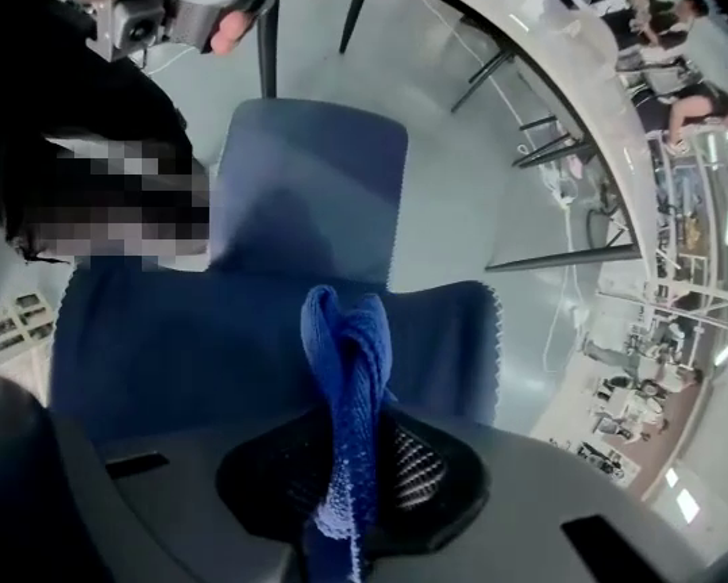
- pixel (323,190) distance to camera (millimeters): 368
- depth of pixel (307,192) (millimeters): 363
- distance from camera to pixel (446,144) (millimeters): 820
- dist pixel (382,250) to pixel (436,210) (millimeters): 601
- measured distance pixel (503,298) to pixel (323,190) (millimeters): 1095
- pixel (446,144) / pixel (462,127) distance (millimeters): 165
- camera range to pixel (436,210) (millimeters): 858
